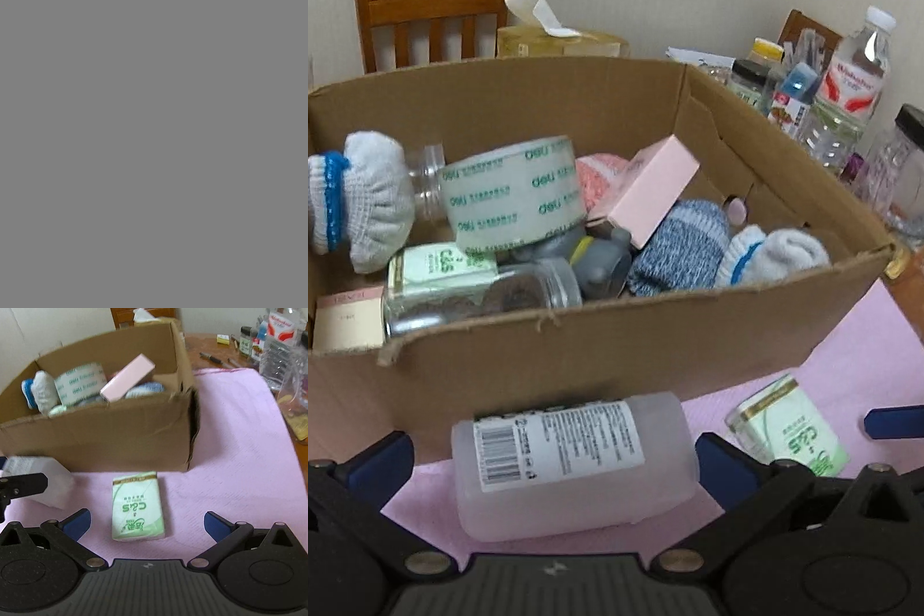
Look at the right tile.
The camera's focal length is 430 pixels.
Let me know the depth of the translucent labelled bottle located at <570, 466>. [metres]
~0.130m
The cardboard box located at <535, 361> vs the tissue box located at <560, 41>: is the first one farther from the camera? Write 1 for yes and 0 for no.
0
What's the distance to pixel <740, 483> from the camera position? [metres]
~0.108m
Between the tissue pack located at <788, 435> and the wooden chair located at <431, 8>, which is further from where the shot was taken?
The wooden chair
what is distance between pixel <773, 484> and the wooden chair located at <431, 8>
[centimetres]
~110.6cm
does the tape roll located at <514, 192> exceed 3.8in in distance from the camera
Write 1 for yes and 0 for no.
1
